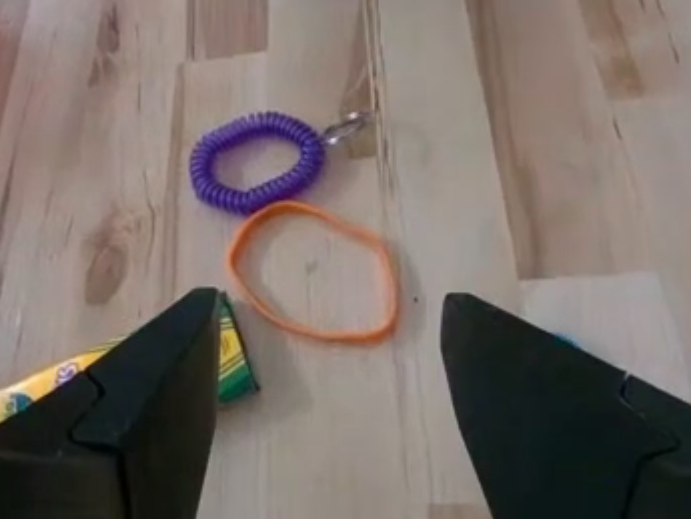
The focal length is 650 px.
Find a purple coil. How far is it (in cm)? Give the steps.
Location: (259, 125)
Endpoints: (195, 185), (320, 136)
Span in the image = √((320 - 195)² + (185 - 136)²) = 134 px
Actual span ≈ 5.4 cm
Depth = focal length · actual span / span in the image = 650 · 5.4 / 134 = 26.2 cm
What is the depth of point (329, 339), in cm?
22.7
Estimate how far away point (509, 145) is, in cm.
24.6
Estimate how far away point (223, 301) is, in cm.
23.6
